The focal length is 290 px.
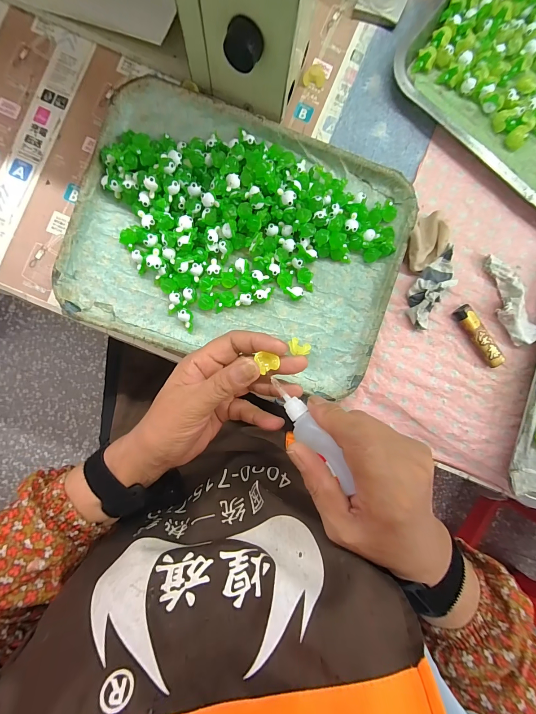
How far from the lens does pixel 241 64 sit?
0.254 meters

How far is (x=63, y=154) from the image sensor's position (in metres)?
0.321

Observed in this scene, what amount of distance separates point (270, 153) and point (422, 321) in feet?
0.824

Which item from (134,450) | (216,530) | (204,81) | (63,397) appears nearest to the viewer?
(134,450)

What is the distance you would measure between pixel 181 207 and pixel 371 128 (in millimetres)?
239

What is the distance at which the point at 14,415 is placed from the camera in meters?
1.042

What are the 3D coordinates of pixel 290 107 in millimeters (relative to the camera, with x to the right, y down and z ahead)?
(26, -284, 334)

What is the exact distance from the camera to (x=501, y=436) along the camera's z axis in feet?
1.162

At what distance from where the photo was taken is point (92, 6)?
303 millimetres

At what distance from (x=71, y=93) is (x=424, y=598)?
1.892 feet

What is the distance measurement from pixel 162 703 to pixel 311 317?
1.010 feet

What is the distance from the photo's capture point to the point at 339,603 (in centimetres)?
18.5

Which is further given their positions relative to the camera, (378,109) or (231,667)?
(378,109)

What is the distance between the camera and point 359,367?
1.070ft

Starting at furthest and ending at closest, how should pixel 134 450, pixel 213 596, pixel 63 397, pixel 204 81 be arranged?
pixel 63 397, pixel 204 81, pixel 134 450, pixel 213 596

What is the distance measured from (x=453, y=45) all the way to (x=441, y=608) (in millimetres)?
557

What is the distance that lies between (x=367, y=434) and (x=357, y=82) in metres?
0.400

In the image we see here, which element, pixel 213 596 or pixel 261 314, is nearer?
pixel 213 596

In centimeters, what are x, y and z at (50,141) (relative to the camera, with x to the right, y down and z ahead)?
(-23.7, -23.5, 32.0)

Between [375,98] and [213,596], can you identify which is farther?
[375,98]

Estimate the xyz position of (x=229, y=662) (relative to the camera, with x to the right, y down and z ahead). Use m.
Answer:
(-0.023, 0.180, 0.174)

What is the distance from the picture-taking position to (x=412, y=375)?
0.348m

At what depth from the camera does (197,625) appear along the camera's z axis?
185 mm
